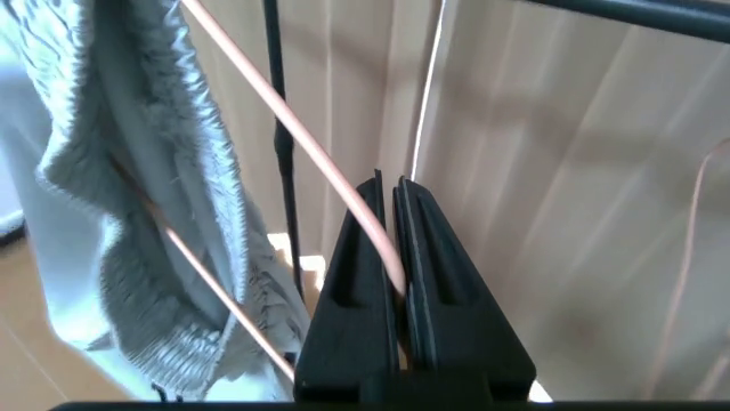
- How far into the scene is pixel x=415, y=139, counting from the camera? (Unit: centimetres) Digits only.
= 72.5
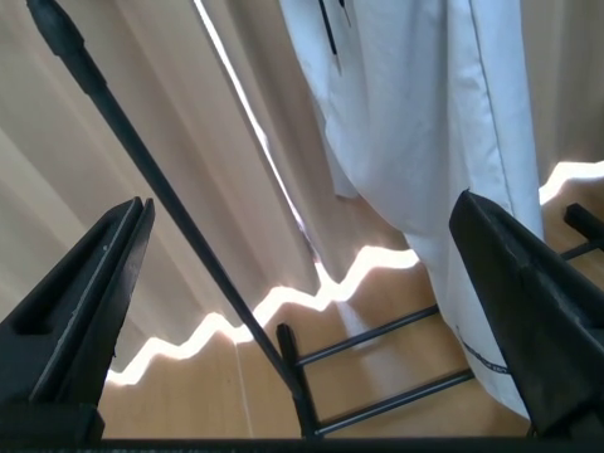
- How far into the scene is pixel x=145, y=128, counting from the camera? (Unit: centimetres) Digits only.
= 69.7
